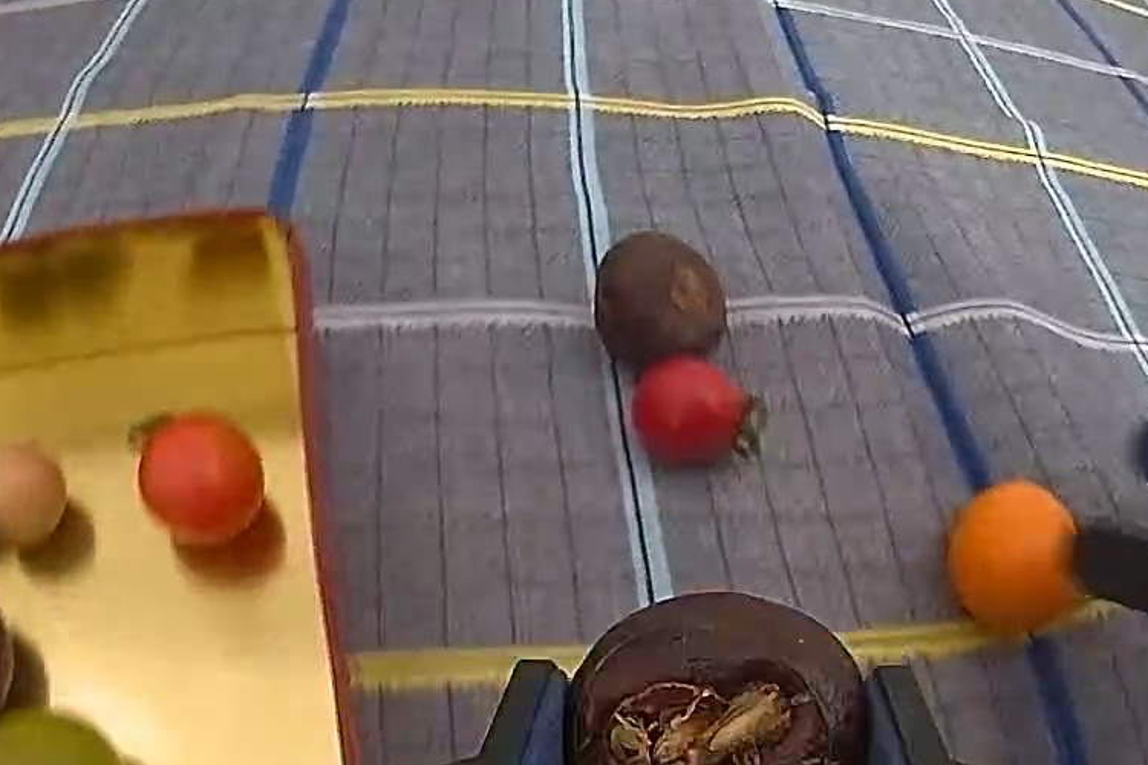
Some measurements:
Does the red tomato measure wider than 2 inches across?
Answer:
no
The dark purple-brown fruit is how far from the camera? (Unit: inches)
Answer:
~4.2 inches
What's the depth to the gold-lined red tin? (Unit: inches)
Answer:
~8.1 inches
